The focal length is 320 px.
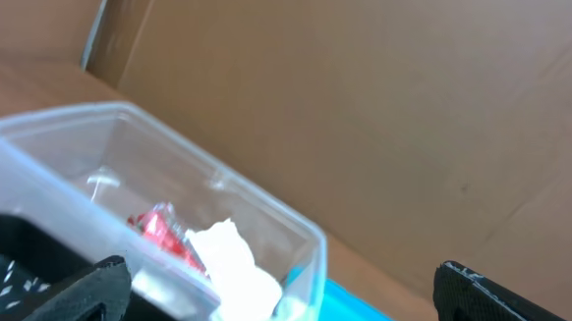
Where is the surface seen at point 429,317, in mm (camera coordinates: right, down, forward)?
(269, 296, 596)

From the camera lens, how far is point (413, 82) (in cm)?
55.4

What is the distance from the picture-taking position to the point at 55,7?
583 millimetres

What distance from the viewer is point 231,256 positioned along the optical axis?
380 mm

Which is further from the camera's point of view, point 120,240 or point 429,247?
point 429,247

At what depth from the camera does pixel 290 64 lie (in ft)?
1.959

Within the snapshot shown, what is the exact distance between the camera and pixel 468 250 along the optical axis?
0.612 metres

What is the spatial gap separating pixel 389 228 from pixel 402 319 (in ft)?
0.545

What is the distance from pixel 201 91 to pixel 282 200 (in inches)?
11.02

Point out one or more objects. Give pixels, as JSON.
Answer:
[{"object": "tub", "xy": [57, 171]}]

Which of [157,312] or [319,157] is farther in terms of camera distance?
[319,157]

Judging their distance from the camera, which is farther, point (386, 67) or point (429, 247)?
point (429, 247)

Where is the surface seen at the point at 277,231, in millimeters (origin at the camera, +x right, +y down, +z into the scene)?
(-11, 94, 423)

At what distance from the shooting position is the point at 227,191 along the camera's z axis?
0.421 meters

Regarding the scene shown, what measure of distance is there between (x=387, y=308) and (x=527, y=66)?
45.9cm

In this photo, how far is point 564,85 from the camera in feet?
1.655

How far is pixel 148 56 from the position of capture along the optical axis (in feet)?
2.185

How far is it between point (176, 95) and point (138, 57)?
117 mm
